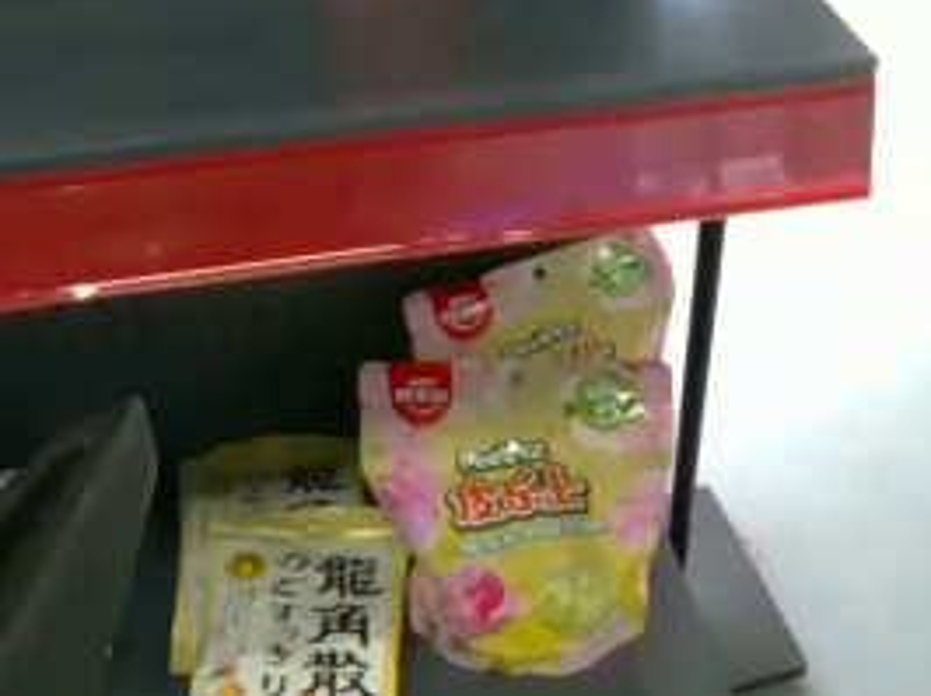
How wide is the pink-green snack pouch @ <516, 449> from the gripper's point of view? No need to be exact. Roughly 0.16 meters.
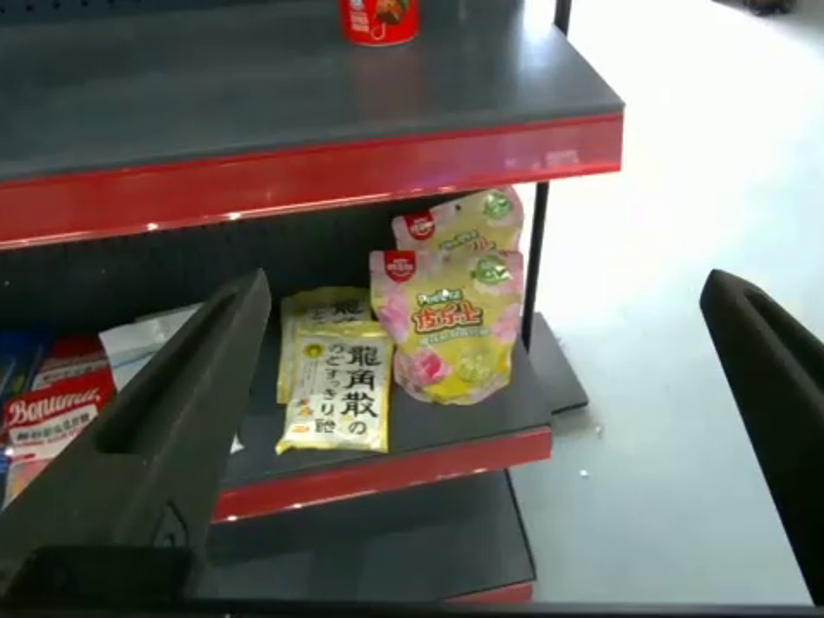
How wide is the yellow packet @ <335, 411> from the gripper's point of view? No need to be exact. Roughly 0.12 meters.
